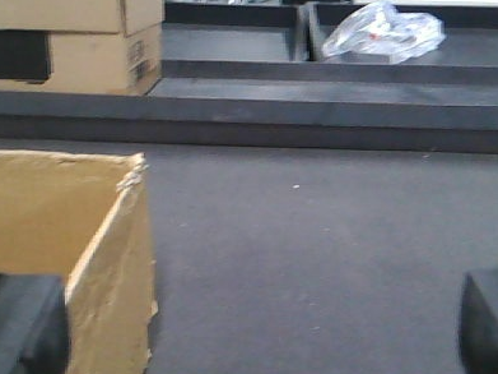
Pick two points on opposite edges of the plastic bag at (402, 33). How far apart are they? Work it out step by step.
Actual span ≈ 26.4 cm
Endpoints: (339, 26), (444, 38)
Span in the image = √((444 - 339)² + (38 - 26)²) = 106 px
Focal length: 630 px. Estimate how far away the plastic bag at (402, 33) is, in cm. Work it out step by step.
Distance = focal length · actual span / span in the image = 630 · 26.4 / 106 = 156.9 cm
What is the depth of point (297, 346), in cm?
57.1
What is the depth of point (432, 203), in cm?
79.3
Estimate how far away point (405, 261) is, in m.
0.689
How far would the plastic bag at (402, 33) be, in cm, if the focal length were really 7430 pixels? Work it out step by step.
Distance = focal length · actual span / span in the image = 7430 · 26.4 / 106 = 1850.5 cm
